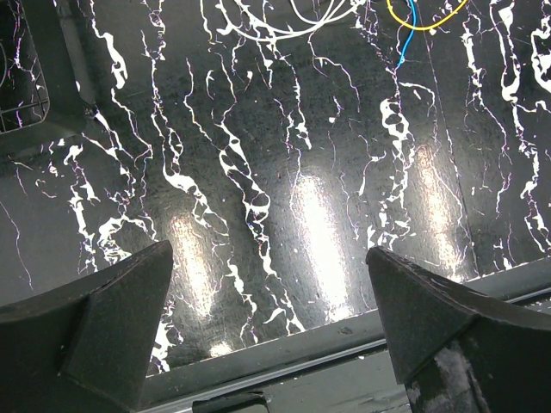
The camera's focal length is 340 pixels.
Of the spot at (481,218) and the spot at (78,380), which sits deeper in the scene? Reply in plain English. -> The spot at (481,218) lies farther out.
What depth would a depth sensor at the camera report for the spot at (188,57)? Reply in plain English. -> That's 31.6cm.
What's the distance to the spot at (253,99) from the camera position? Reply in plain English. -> It's 32.2cm away.
